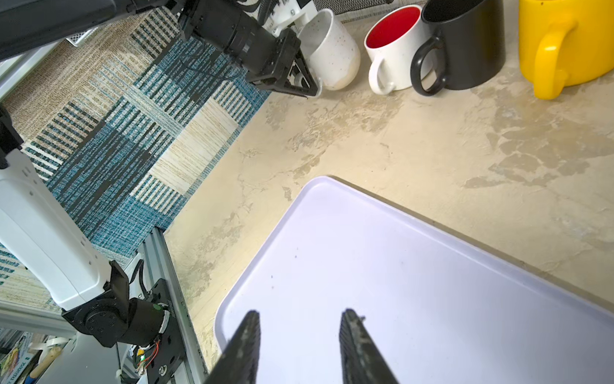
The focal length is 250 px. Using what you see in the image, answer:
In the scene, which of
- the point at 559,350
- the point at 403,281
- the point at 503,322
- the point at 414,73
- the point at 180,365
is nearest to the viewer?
the point at 559,350

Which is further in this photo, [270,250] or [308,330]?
[270,250]

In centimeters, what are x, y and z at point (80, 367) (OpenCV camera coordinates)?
(-48.7, 35.1, 53.2)

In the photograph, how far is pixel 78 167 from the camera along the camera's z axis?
556 millimetres

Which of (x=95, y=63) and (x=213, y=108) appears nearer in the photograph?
(x=95, y=63)

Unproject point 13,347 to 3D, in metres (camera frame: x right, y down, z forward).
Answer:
(-0.851, 0.421, 0.712)

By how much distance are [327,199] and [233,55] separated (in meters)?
0.228

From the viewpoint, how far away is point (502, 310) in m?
0.210

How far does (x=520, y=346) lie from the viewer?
0.639 feet

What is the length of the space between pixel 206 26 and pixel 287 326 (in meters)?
0.356

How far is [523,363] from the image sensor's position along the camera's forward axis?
7.46 inches

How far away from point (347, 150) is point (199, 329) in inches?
14.00

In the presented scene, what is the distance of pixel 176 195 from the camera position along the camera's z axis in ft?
2.313

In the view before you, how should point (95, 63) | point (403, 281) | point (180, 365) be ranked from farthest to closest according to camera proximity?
point (95, 63) → point (180, 365) → point (403, 281)

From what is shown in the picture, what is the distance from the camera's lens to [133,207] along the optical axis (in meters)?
0.649

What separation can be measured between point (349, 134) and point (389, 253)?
0.212 meters

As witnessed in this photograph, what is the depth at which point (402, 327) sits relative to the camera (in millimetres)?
243

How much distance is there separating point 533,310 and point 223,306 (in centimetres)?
35.6

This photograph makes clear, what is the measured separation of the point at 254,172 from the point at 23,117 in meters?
0.470

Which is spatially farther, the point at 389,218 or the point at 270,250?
the point at 270,250

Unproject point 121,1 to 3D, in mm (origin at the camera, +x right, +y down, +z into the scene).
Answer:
(-185, -178, 237)

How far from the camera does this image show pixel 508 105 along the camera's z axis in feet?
0.964

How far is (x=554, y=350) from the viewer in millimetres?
185
